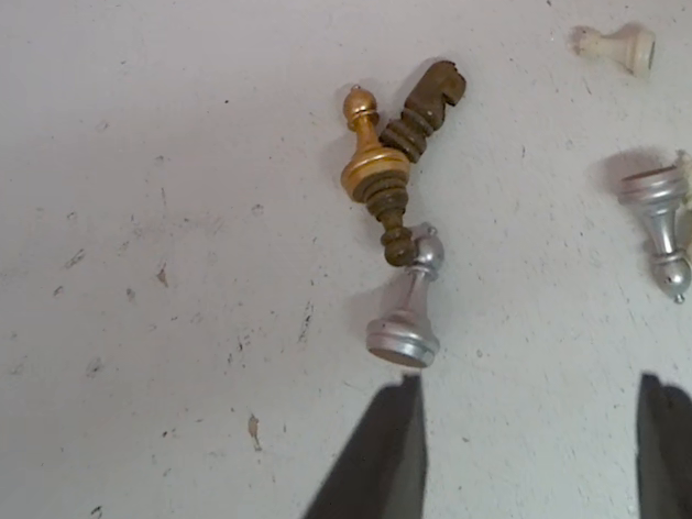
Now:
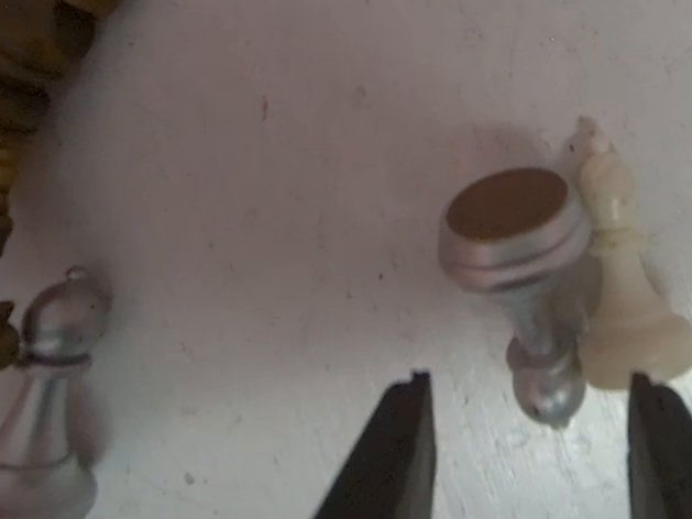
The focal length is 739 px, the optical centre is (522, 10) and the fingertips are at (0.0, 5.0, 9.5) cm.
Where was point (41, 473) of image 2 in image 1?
[422, 320]
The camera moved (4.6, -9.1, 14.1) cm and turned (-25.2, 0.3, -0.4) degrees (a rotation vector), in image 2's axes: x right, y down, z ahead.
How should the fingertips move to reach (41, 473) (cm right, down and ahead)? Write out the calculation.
Match in image 1: (422, 320)
Lens distortion: small
Without the rotation = (422, 320) rotated by (25.2, -0.3, 0.4) degrees = (425, -22)
Parallax in y = -22 - 473 = -495 px
Pixels from centre = -22 - 10 = -32 px
Depth = (focal length * move down - pixels from centre * move ahead) / parallax = (739 * (-9.1) - (-32) * 14.1) / (-495) = (-6724.9 - (-451.2)) / (-495) = -6273.7 / (-495) = 12.7 cm
Right of the camera: about -8.3 cm
Down from the camera: about 7.5 cm
From the fingertips = (right, down, depth) - fingertips = (-8.3, 7.5, 12.7) - (0.0, 5.0, 9.5) = (-8.3, 2.5, 3.2) cm
Between the fingers? no
